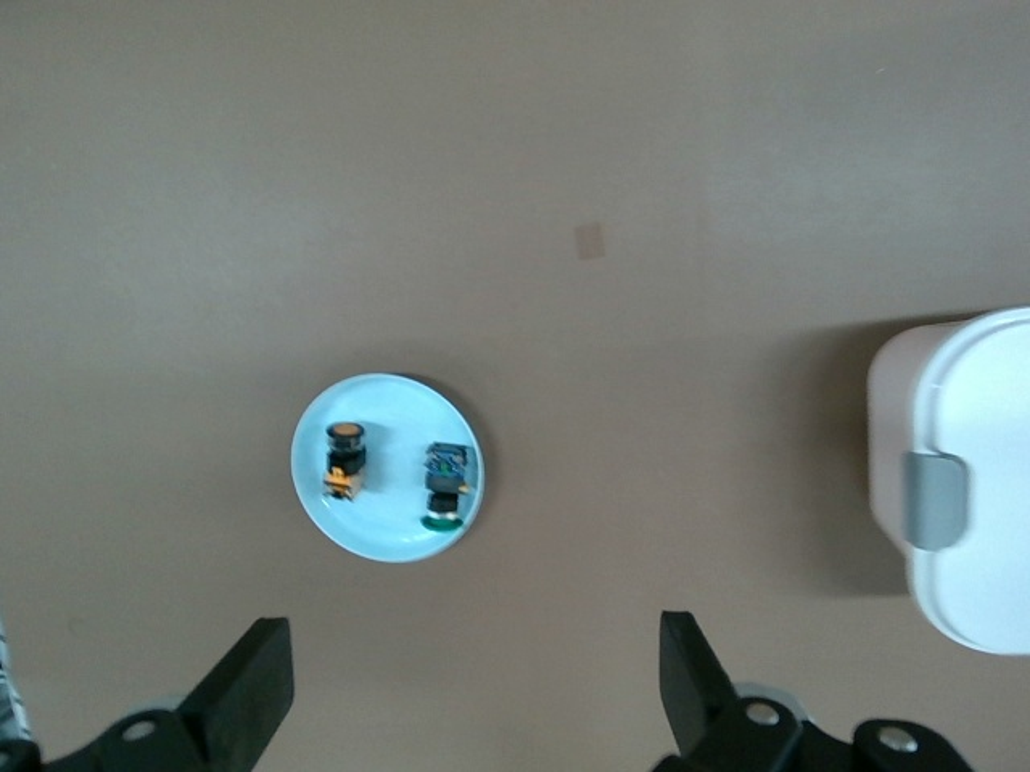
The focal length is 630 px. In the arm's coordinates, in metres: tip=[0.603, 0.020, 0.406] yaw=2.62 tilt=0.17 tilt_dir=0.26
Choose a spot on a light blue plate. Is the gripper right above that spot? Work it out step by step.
Light blue plate: pixel (403, 414)
Going straight down, the gripper lands at: (563, 367)
Gap right in the image ≈ -0.151 m
Gap up in the image ≈ -0.044 m
Image right, in the arm's axes = (cos(yaw), sin(yaw)) = (cos(2.62), sin(2.62)) = (-0.867, 0.498)
Image up, in the arm's axes = (-sin(yaw), cos(yaw)) = (-0.498, -0.867)
Move = gap right × image right + gap up × image up = -0.151 × (-0.867, 0.498) + (-0.044) × (-0.498, -0.867) = (0.153, -0.037) m
Goal = tip + move = (0.603, 0.020) + (0.153, -0.037) = (0.756, -0.017) m
Distance to move = √(0.153² + (-0.037)²) = 0.157 m
Lined up (within 0.02 m)? 0.157 ≥ 0.02, so no
